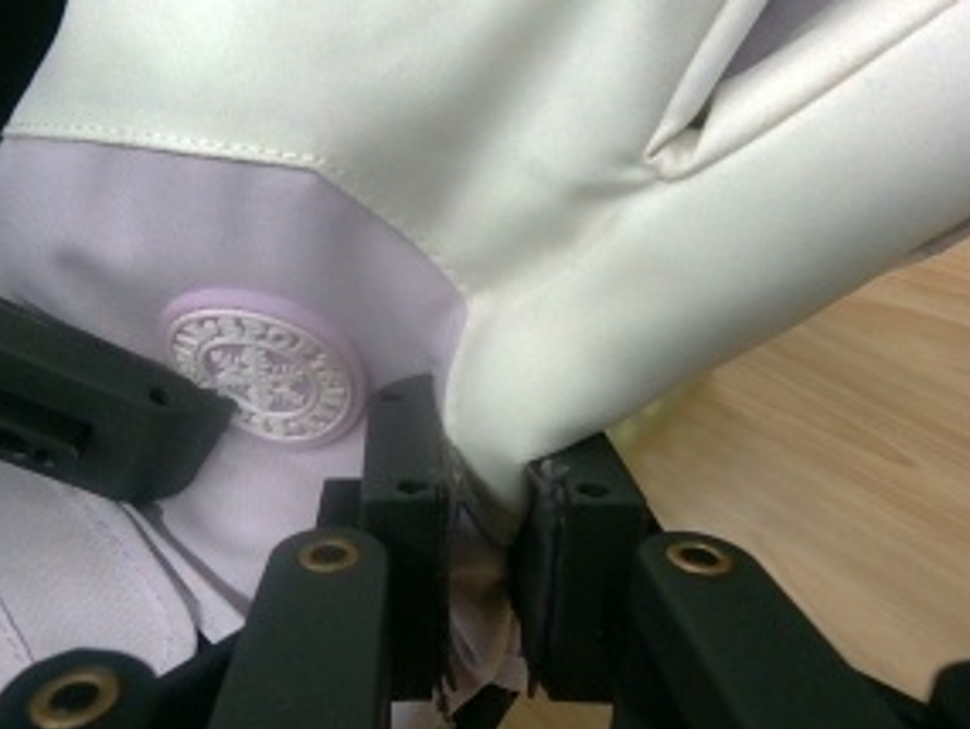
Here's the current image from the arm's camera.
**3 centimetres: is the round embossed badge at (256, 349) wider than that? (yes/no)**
no

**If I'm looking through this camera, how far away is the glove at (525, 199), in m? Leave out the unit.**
0.081

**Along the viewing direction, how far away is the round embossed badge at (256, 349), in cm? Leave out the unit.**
9.4

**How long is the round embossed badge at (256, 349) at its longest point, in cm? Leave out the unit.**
2.6

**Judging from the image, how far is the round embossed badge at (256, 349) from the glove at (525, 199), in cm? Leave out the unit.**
3.8

